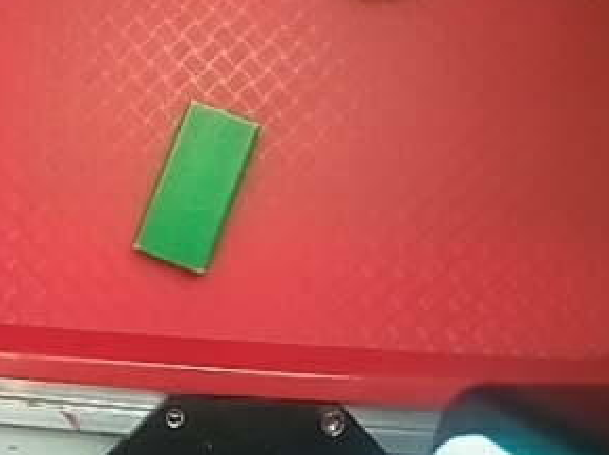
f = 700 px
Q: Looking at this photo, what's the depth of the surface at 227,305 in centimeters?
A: 26.5cm.
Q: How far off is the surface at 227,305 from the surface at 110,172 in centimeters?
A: 6.8cm.
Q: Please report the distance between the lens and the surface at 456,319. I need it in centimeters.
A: 28.4cm.
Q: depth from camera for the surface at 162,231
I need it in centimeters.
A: 25.3cm.
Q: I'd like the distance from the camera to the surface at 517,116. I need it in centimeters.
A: 29.2cm.
